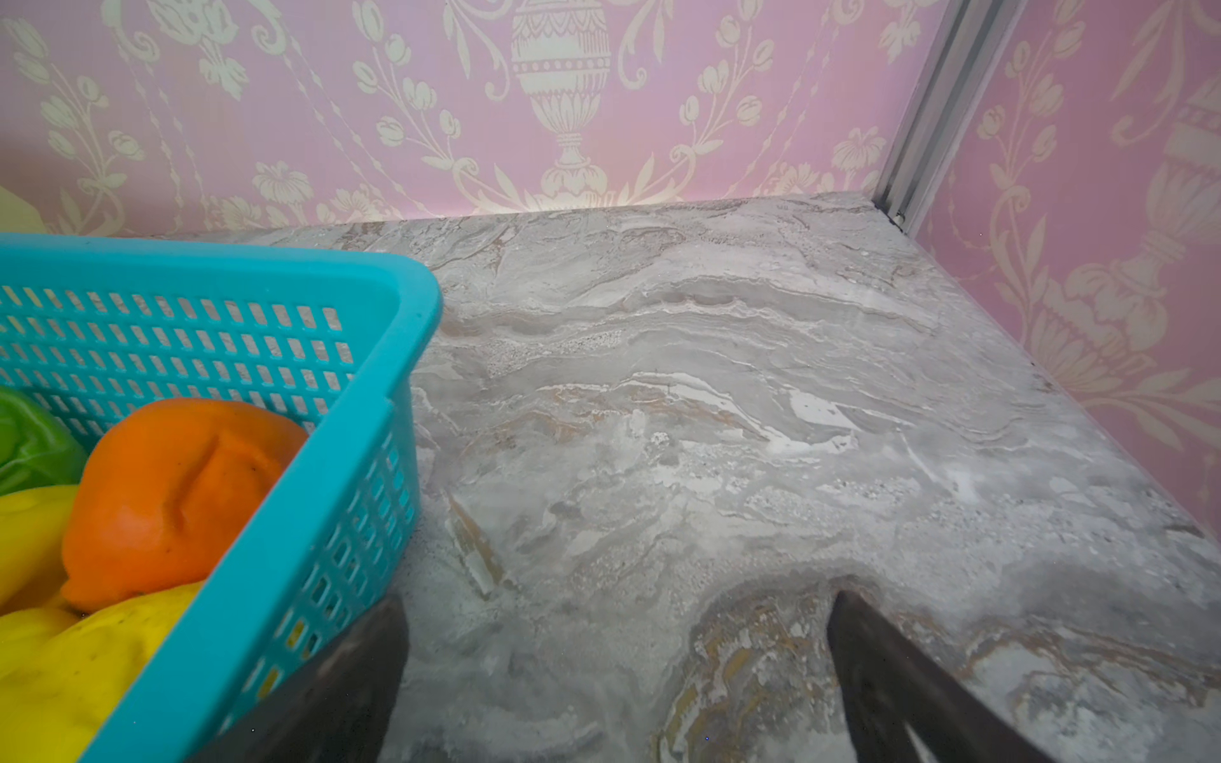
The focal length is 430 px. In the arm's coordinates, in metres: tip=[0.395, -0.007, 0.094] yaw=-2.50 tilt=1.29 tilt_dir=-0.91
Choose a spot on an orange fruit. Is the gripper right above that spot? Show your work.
Orange fruit: pixel (172, 488)
Going straight down, the gripper lands at: (618, 707)
Gap right in the picture ≈ -0.140 m
Gap up in the picture ≈ 0.042 m
Picture right, in the arm's axes = (cos(yaw), sin(yaw)) = (cos(-2.50), sin(-2.50)) = (-0.801, -0.598)
Picture up, in the arm's axes = (-sin(yaw), cos(yaw)) = (0.598, -0.801)
Move = gap right × picture right + gap up × picture up = -0.140 × (-0.801, -0.598) + 0.042 × (0.598, -0.801) = (0.137, 0.050) m
New position = tip + move = (0.395, -0.007) + (0.137, 0.050) = (0.532, 0.043) m
Distance to move = √(0.137² + 0.050²) = 0.146 m
Lined up (within 0.02 m)? 0.146 ≥ 0.02, so no
